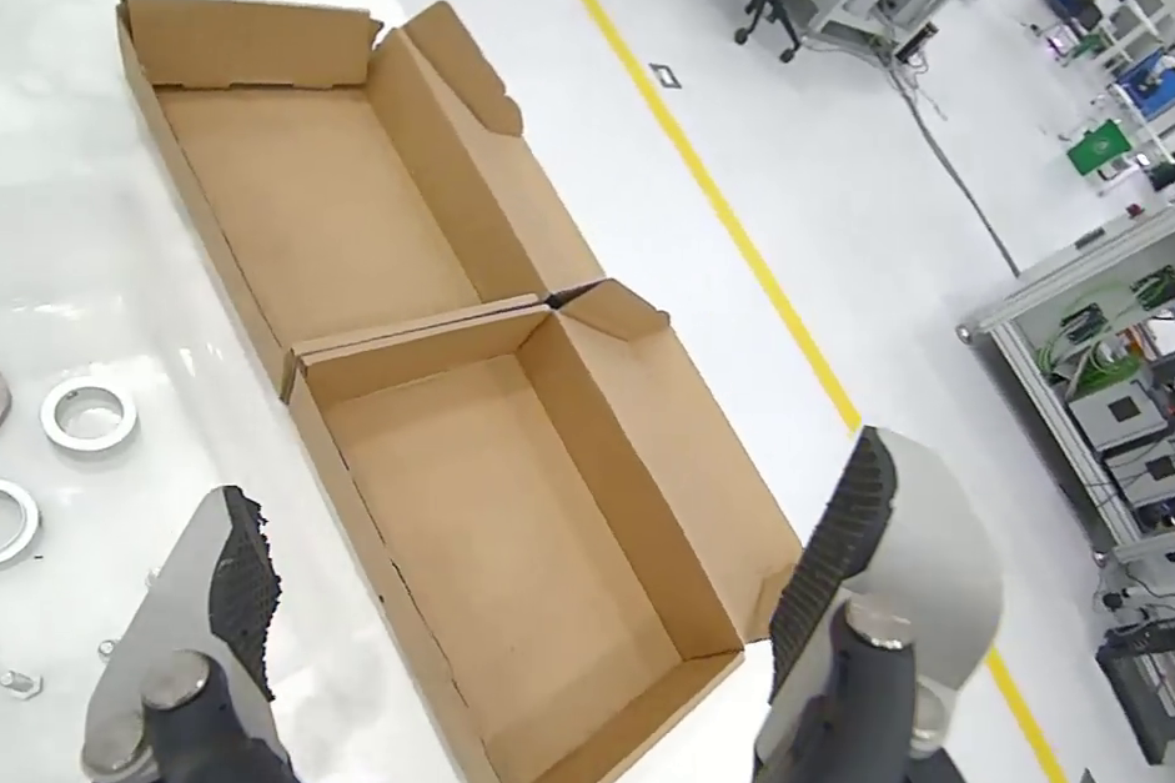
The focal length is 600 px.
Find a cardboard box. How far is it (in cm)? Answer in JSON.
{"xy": [572, 543], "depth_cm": 49.5}
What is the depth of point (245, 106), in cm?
51.2
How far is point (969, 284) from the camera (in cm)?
285.9
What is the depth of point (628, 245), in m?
1.793
